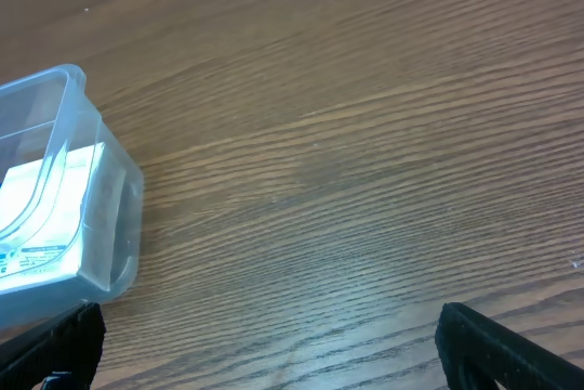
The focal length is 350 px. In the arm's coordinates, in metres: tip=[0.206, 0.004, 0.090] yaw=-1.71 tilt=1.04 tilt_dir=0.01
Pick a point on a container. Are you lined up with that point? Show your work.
Container: pixel (14, 134)
Where the gripper would land if lowered straight down: (312, 372)
Error right in the picture: about -0.206 m
Error up in the picture: about 0.155 m
Picture right, in the arm's axes = (cos(yaw), sin(yaw)) = (cos(-1.71), sin(-1.71)) = (-0.139, -0.990)
Picture up, in the arm's axes = (-sin(yaw), cos(yaw)) = (0.990, -0.139)
Move = error right * picture right + error up * picture up = -0.206 * (-0.139, -0.990) + 0.155 * (0.990, -0.139) = (0.182, 0.182) m
New position = tip + move = (0.206, 0.004) + (0.182, 0.182) = (0.388, 0.186) m
Length of the move = sqrt(0.182^2 + 0.182^2) = 0.257 m
Lined up (within 0.02 m)? 0.257 >= 0.02, so no
